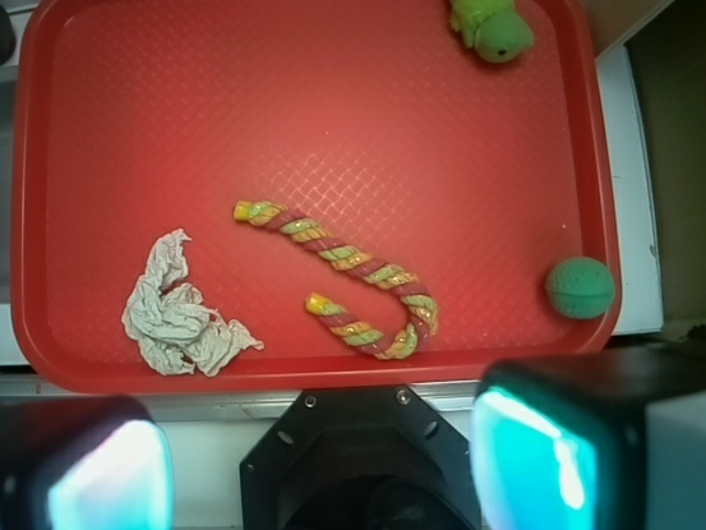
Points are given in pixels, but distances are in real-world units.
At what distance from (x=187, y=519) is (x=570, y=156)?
36.6 cm

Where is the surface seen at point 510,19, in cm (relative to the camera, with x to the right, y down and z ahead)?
(10.8, -16.7, 28.6)

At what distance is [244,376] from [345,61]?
0.734ft

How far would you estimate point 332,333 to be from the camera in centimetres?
27.7

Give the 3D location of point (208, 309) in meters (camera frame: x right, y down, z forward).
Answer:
(-0.087, 0.027, 0.250)

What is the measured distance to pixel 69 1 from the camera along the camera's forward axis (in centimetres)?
27.5

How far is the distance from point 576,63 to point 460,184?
5.01 inches

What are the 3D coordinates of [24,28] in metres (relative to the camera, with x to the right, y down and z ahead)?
(-0.245, -0.179, 0.280)

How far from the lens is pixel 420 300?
0.894ft

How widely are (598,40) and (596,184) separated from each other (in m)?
0.110

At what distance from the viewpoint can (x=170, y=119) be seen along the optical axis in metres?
0.280

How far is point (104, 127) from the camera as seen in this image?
10.84 inches

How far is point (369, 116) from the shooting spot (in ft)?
0.959

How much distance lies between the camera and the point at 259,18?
0.292m

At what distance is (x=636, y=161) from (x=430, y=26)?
0.606 feet

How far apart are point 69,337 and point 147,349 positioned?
6.5 centimetres

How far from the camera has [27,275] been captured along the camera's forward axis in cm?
25.3

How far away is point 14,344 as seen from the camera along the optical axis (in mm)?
263
